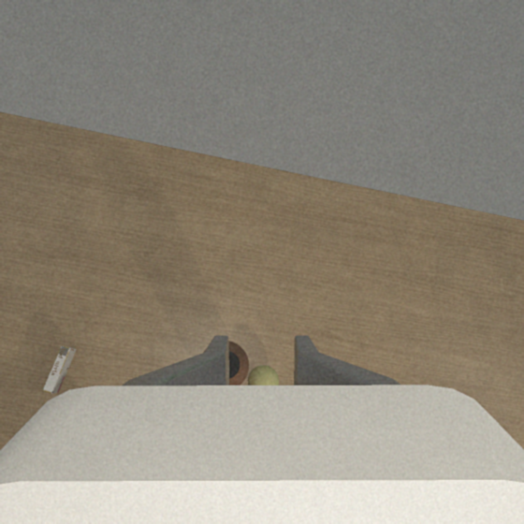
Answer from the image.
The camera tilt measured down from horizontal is 74 deg.
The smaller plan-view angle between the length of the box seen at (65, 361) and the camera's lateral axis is 73 deg.
